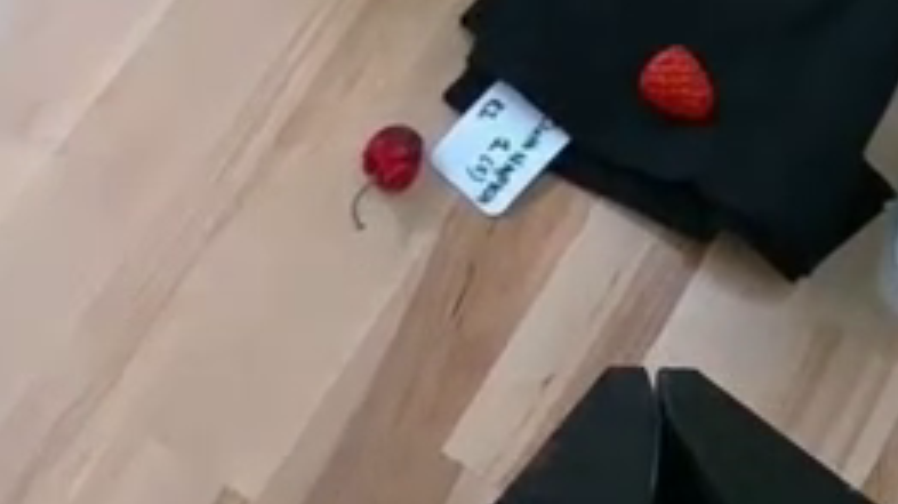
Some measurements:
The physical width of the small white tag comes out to 40 mm.
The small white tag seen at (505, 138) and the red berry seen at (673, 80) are 65 mm apart.
